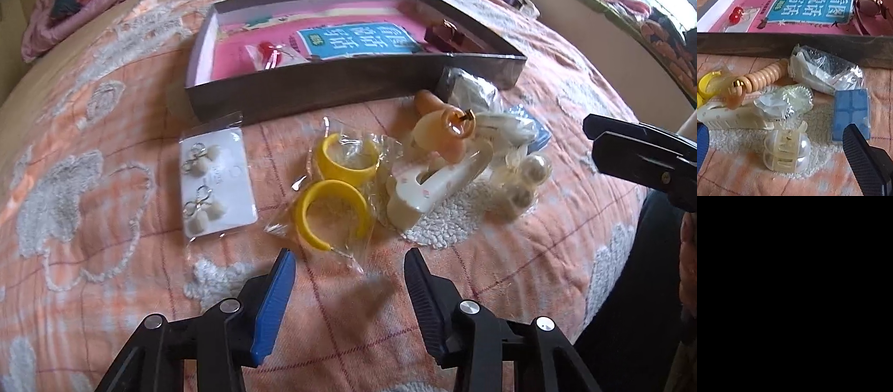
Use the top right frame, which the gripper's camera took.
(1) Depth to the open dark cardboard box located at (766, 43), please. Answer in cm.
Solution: 22.8 centimetres
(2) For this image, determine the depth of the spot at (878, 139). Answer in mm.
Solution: 171 millimetres
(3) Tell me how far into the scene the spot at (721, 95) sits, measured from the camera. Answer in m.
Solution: 0.209 metres
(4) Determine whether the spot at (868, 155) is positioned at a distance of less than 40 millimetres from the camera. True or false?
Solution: false
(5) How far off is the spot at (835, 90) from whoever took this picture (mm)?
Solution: 196 millimetres
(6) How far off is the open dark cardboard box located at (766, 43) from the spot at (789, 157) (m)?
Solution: 0.127 metres
